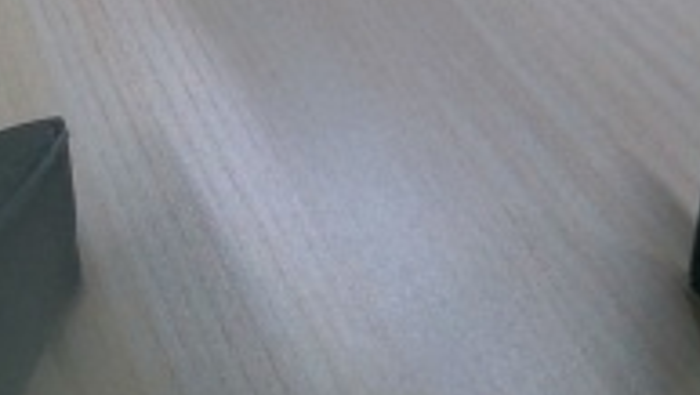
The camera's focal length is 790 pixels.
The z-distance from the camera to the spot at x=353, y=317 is 10.3 cm.
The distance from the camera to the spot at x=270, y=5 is 12.1 cm.
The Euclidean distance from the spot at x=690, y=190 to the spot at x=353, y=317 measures 5.0 cm.
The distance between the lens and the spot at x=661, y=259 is 10.7 cm.
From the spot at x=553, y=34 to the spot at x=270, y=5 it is 4.4 cm.
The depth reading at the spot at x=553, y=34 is 12.0 cm.
